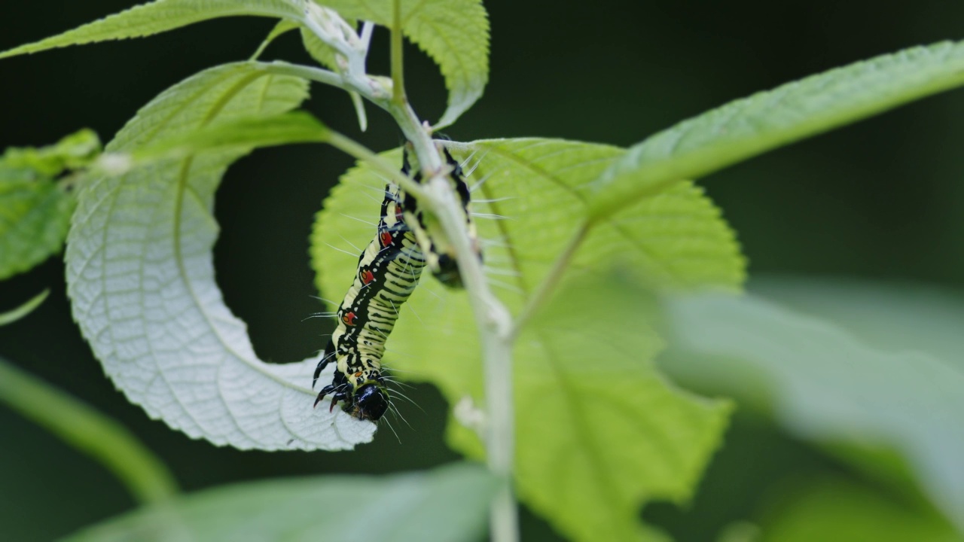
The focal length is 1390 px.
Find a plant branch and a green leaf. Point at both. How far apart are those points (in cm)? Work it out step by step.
Plant branch: at (452, 227), depth ~ 16.2 cm
Green leaf: at (176, 280), depth ~ 21.0 cm
Difference in the image plane ~ 4.3 cm
Depth difference = 21.0 - 16.2 = 4.8 cm
Straight-line distance = sqrt(difference in the image plane**2 + depth difference**2) = sqrt(4.3**2 + 4.8**2) = 6.4 cm
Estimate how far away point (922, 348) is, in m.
0.13
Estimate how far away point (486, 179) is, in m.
0.21
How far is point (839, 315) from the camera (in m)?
0.14
